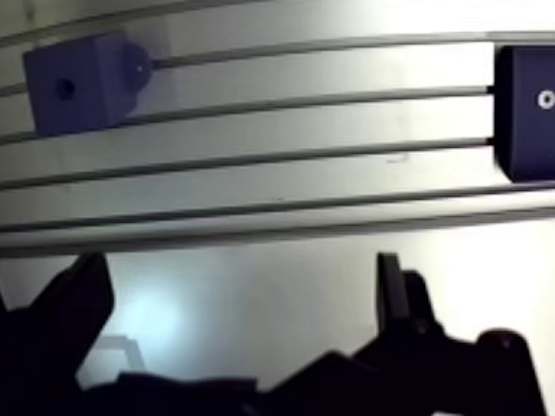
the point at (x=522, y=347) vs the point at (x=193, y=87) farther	point at (x=193, y=87)
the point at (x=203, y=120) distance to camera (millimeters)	507
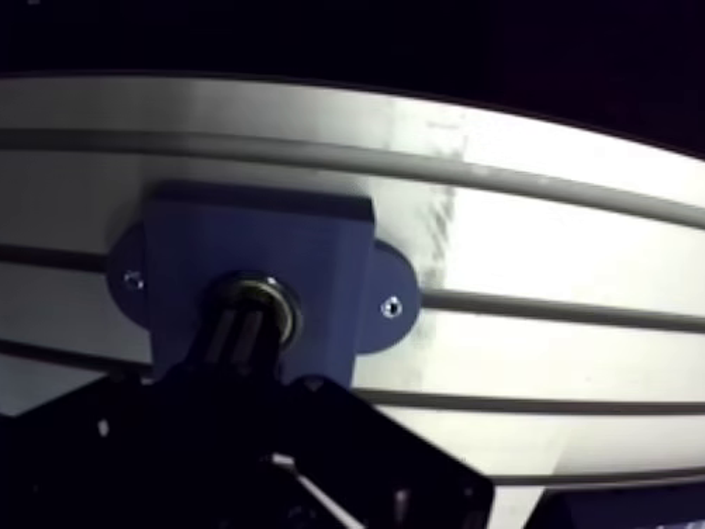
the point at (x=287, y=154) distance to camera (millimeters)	186
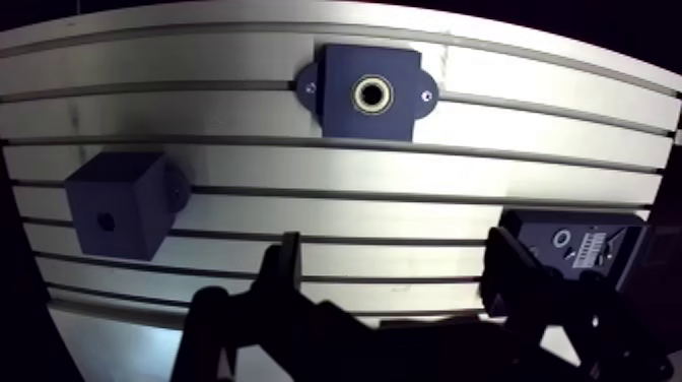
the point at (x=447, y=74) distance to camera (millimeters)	313
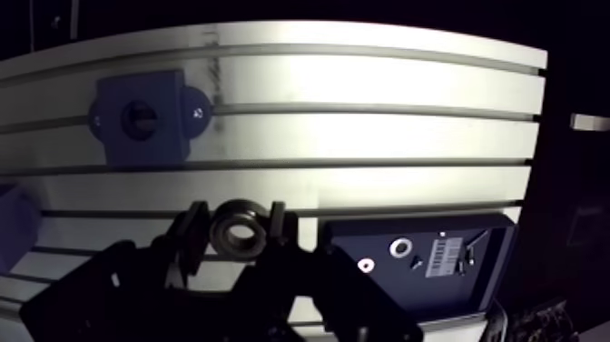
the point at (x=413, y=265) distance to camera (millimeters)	350
